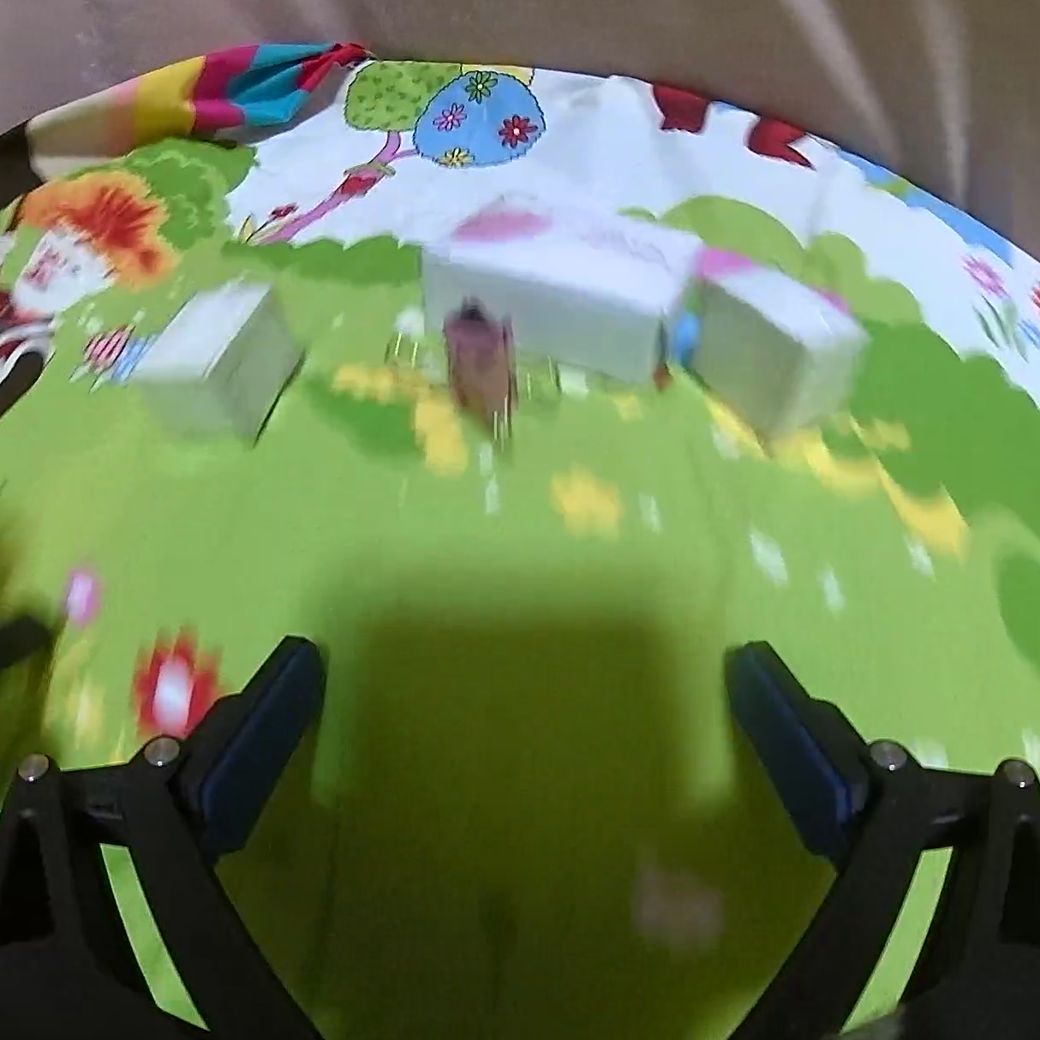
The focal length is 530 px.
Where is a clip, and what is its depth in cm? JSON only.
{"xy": [482, 362], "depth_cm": 14.9}
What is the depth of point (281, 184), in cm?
29.1
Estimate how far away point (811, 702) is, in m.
0.083
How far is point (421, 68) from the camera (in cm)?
29.5
